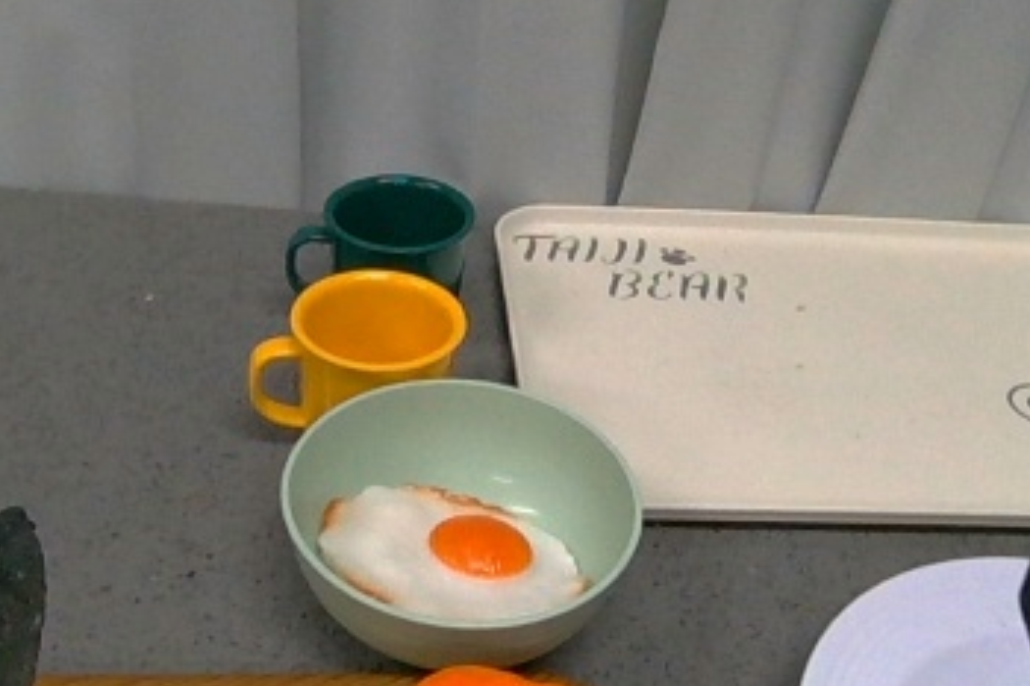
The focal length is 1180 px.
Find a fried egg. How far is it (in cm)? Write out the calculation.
Pixel: (454, 549)
Endpoints: (318, 538), (581, 568)
Size in pixels = √((581 − 318)² + (568 − 538)²) = 265 px
True size ≈ 10.4 cm
Depth = focal length × true size / size in pixels = 1180 × 10.4 / 265 = 46.3 cm
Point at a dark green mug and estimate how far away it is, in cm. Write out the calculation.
Pixel: (392, 225)
Endpoints: (295, 234), (471, 231)
Size in pixels = √((471 − 295)² + (234 − 231)²) = 176 px
True size ≈ 8.9 cm
Depth = focal length × true size / size in pixels = 1180 × 8.9 / 176 = 59.7 cm
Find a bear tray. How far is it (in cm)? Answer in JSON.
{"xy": [887, 366], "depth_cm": 61.9}
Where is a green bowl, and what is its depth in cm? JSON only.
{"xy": [460, 428], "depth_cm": 49.4}
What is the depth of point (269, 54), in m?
0.679
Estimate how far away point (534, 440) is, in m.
0.487
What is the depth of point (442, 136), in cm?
70.9
